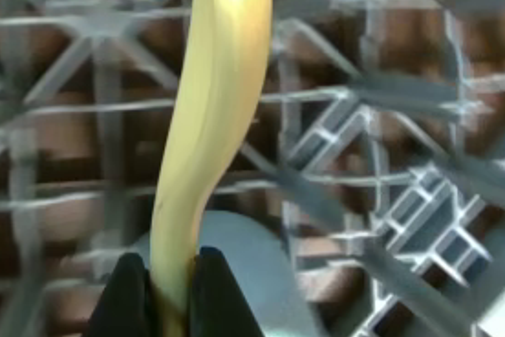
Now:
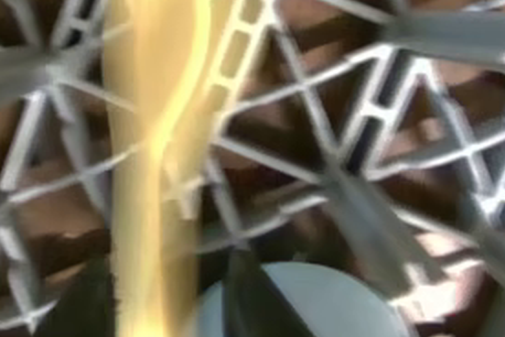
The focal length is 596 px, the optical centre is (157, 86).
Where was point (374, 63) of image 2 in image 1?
[335, 99]
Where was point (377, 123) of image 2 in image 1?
[324, 143]
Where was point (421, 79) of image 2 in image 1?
[364, 123]
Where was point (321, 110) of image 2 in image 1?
[293, 121]
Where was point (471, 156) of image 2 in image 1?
[379, 184]
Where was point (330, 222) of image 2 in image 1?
[266, 204]
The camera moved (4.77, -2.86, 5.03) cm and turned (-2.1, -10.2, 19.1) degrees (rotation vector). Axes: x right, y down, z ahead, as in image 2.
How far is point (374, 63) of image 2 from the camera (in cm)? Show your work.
Same point in image 1: (335, 99)
Lens distortion: small
Without the rotation = (335, 99) rotated by (2.1, 10.2, -19.1) degrees = (447, -4)
Disparity in x = 447 − 374 = 73 px
Pixels from centre = 447 − 157 = 290 px
Depth = (focal length × move right − pixels from centre × move ahead) ÷ disparity = (596 × 4.77 − 290 × 5.03) ÷ 73 = (2842.92 − 1458.7) ÷ 73 = 1384.22 ÷ 73 = 19.0 cm
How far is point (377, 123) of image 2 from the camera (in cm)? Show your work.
Same point in image 1: (324, 143)
Lens distortion: small
Without the rotation = (324, 143) rotated by (2.1, 10.2, -19.1) degrees = (450, 44)
Disparity in y = 44 − 123 = -79 px
Pixels from centre = 44 − 86 = -42 px
Depth = (focal length × move down − pixels from centre × move ahead) ÷ disparity = (596 × (-2.86) − (-42) × 5.03) ÷ (-79) = (-1704.56 − (-211.26)) ÷ (-79) = -1493.3 ÷ (-79) = 18.9 cm
